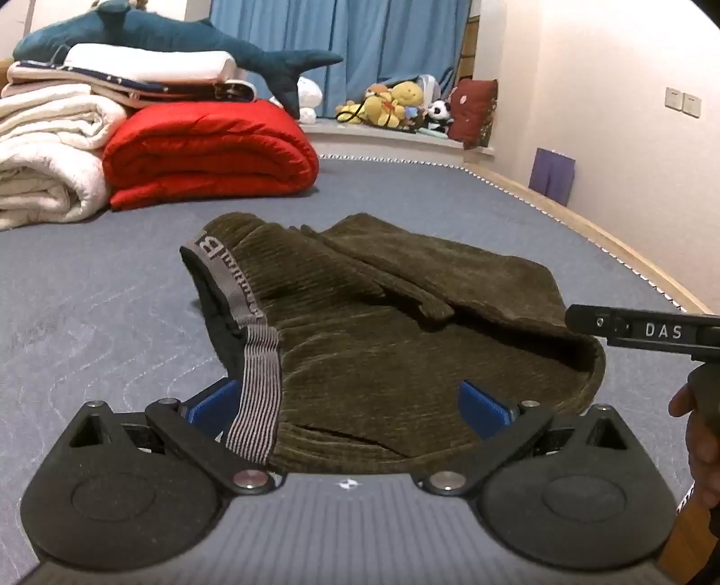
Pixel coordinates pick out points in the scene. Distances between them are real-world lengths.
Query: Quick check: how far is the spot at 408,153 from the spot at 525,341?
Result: 122.7 centimetres
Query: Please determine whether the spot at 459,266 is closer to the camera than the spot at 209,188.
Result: yes
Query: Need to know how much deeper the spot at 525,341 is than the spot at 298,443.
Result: 13.3 centimetres
